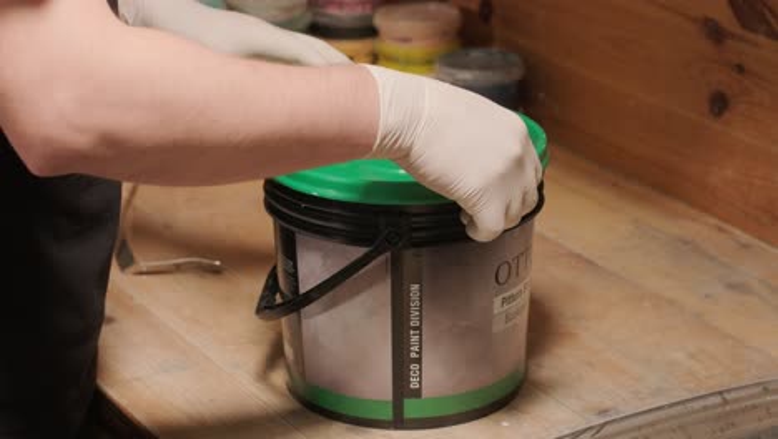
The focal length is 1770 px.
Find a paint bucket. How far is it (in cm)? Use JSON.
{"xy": [396, 298], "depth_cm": 127.3}
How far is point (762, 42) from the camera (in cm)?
154.2
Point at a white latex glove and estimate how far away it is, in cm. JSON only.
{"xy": [459, 148], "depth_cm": 119.6}
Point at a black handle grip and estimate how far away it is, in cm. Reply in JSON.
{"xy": [323, 286], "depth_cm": 126.9}
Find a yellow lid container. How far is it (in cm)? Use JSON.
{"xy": [414, 50], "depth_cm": 184.7}
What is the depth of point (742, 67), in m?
1.571
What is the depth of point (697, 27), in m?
1.606
